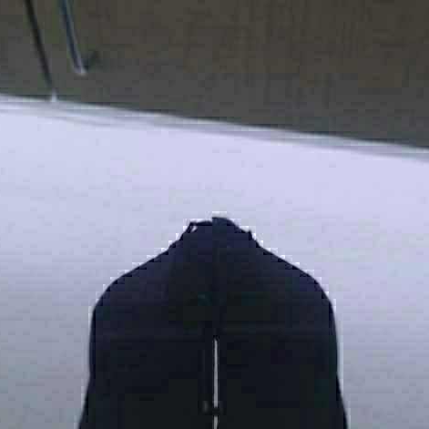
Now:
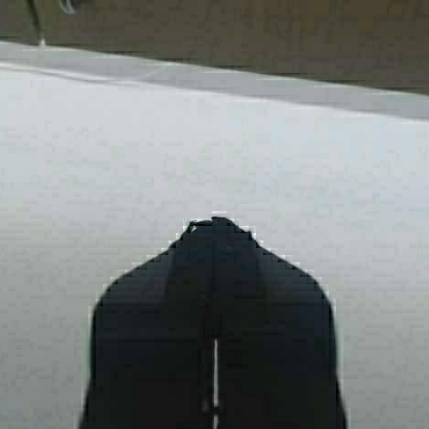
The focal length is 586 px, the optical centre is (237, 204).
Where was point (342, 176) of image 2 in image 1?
[342, 217]
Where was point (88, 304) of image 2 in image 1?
hidden
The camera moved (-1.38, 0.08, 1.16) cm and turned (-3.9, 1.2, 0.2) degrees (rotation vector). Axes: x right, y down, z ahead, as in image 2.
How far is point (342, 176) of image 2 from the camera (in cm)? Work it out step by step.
In image 1: (342, 217)
Lens distortion: small
Corrected for the turn = (342, 217) rotated by (3.9, -1.2, -0.2) degrees = (329, 177)
Parallax in x = 329 - 342 = -13 px
Pixels from centre = 329 - 237 = 92 px
Depth = (focal length × move right - pixels from centre × move ahead) / parallax = (586 × (-1.38) - 92 × 1.16) / (-13) = (-808.68 - 106.72) / (-13) = -915.4 / (-13) = 70.4 cm
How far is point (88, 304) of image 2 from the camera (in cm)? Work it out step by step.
In image 1: hidden, so can't triangulate
Estimated depth ≈ 58.9 cm
